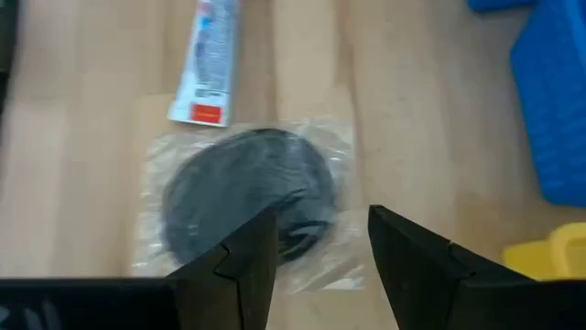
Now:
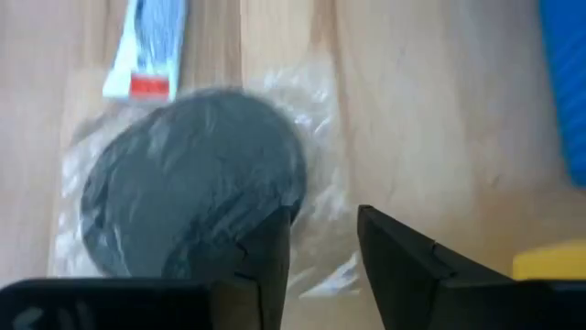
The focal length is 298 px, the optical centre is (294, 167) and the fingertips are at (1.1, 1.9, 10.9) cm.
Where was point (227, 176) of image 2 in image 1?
[272, 193]
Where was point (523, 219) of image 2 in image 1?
[495, 224]
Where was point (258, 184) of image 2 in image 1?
[296, 199]
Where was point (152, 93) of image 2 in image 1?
[209, 119]
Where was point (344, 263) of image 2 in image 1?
[357, 262]
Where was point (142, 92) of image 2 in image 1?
[200, 118]
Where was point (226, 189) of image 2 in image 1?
[273, 200]
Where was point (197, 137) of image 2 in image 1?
[249, 159]
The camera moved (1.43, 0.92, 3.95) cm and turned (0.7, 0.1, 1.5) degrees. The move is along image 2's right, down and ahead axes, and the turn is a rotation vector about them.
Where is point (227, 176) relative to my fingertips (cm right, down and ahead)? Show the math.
Match in image 1: (272, 193)
Lens distortion: small
With the camera's turn undone = (272, 193) rotated by (-0.7, -0.1, -1.5) degrees = (272, 197)
Disparity in x = 272 - 227 = 45 px
Pixels from centre = 272 - 294 = -22 px
Depth = (focal length * move right - pixels from centre * move ahead) / disparity = (298 * 1.43 - (-22) * 3.95) / 45 = (426.14 - (-86.9)) / 45 = 513.04 / 45 = 11.4 cm
Right of the camera = (x - centre x) * depth / focal length = (227 - 294) * 11.4 / 298 = -2.6 cm
Down from the camera = (y - centre y) * depth / focal length = (176 - 167) * 11.4 / 298 = 0.3 cm
From the fingertips = (right, down, depth) - fingertips = (-2.6, 0.3, 11.4) - (1.1, 1.9, 10.9) = (-3.7, -1.6, 0.5) cm
Between the fingers? maybe
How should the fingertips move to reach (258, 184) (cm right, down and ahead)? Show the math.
Match in image 1: (296, 199)
Lens distortion: small
With the camera's turn undone = (296, 199) rotated by (-0.7, -0.1, -1.5) degrees = (296, 203)
Disparity in x = 296 - 258 = 38 px
Pixels from centre = 296 - 294 = 2 px
Depth = (focal length * move right - pixels from centre * move ahead) / disparity = (298 * 1.43 - 2 * 3.95) / 38 = (426.14 - 7.9) / 38 = 418.24 / 38 = 11.0 cm
Right of the camera = (x - centre x) * depth / focal length = (258 - 294) * 11.0 / 298 = -1.3 cm
Down from the camera = (y - centre y) * depth / focal length = (184 - 167) * 11.0 / 298 = 0.6 cm
From the fingertips = (right, down, depth) - fingertips = (-1.3, 0.6, 11.0) - (1.1, 1.9, 10.9) = (-2.4, -1.3, 0.1) cm
Between the fingers? maybe
